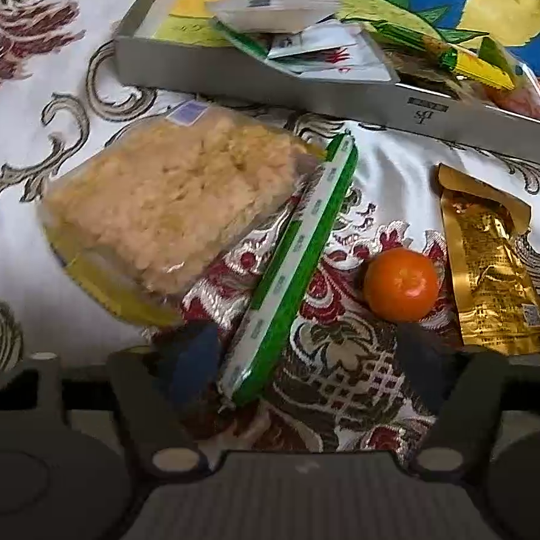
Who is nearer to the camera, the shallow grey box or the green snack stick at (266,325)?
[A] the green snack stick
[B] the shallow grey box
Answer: A
